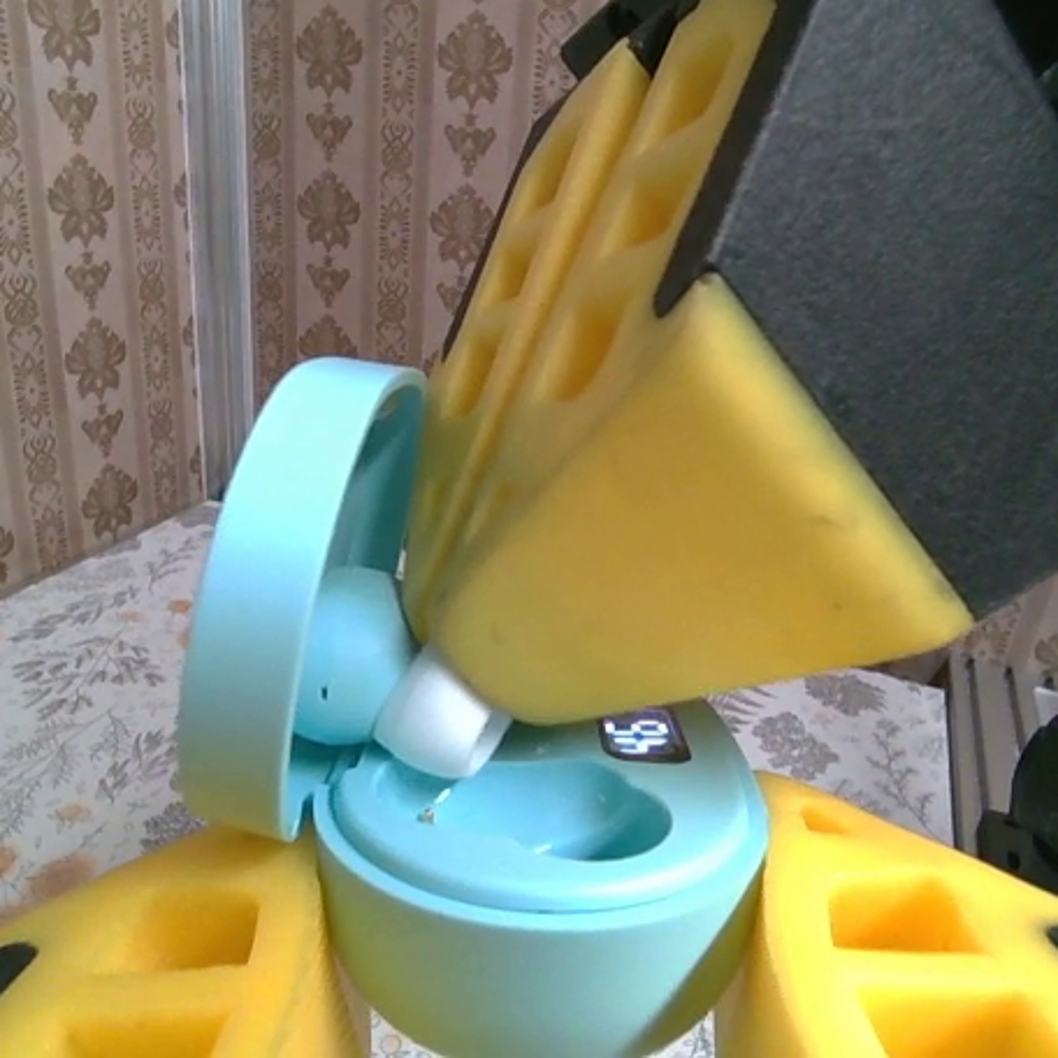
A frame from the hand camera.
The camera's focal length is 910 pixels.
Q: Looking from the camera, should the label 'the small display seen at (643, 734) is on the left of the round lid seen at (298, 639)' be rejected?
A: Yes.
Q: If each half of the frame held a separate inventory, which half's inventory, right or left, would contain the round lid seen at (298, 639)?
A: Left.
